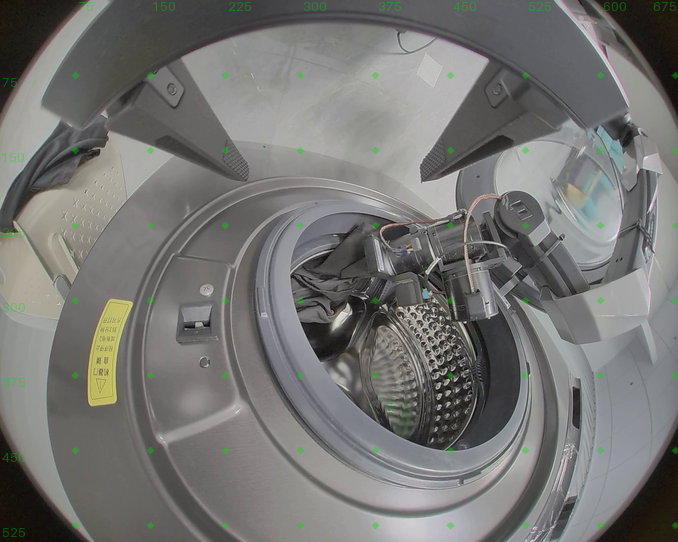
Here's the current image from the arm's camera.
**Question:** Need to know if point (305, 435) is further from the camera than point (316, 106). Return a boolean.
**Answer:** False

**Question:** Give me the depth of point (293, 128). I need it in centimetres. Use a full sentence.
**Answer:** The camera is separated from point (293, 128) by 38.2 centimeters.

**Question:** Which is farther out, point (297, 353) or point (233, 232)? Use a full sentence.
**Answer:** Of point (297, 353) and point (233, 232), the more remote from the camera is point (233, 232).

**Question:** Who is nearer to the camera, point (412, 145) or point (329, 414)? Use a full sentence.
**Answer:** Of point (412, 145) and point (329, 414), nearest the camera position is point (329, 414).

